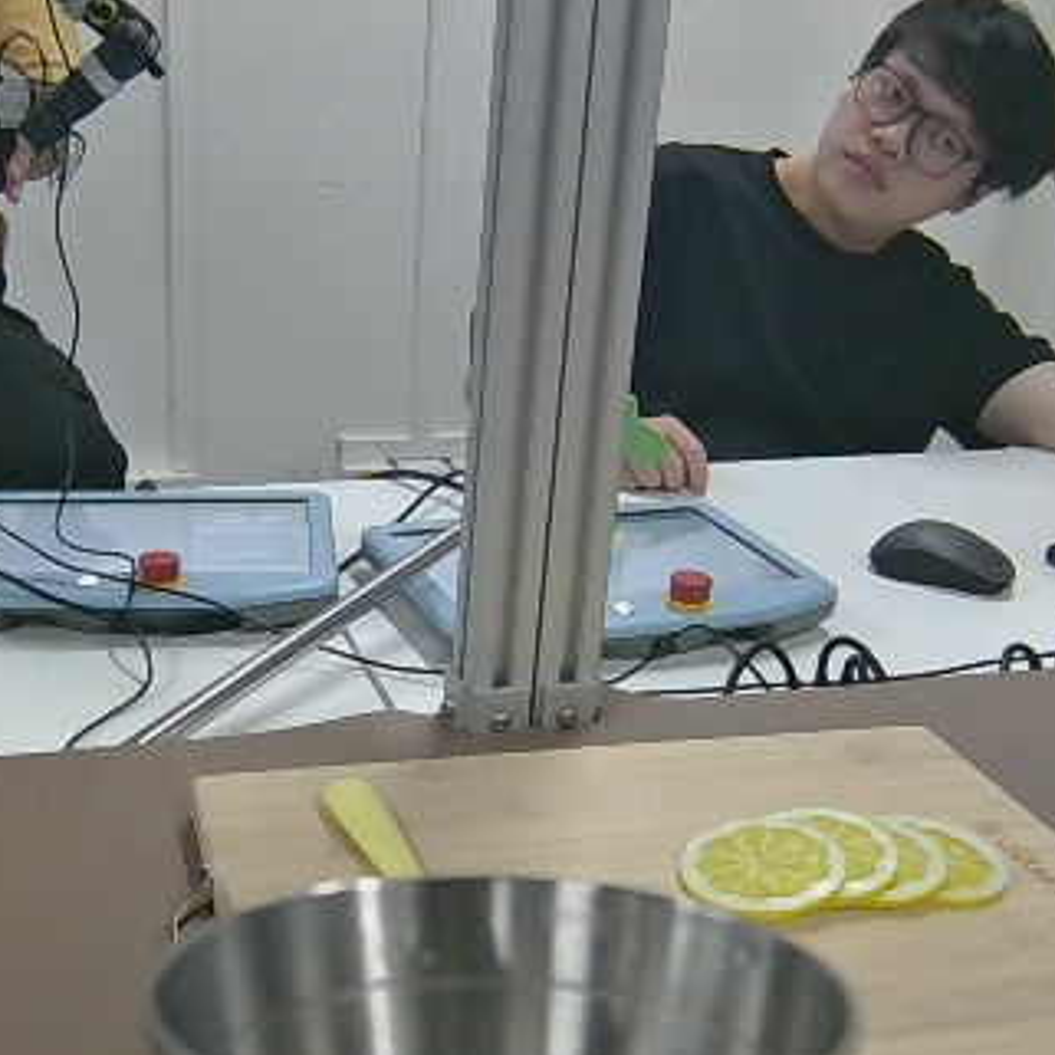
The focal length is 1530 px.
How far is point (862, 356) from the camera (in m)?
1.580
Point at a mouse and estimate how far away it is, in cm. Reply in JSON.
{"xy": [931, 553], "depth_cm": 117.4}
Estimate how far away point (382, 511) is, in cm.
128.2
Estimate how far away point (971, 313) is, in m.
1.595
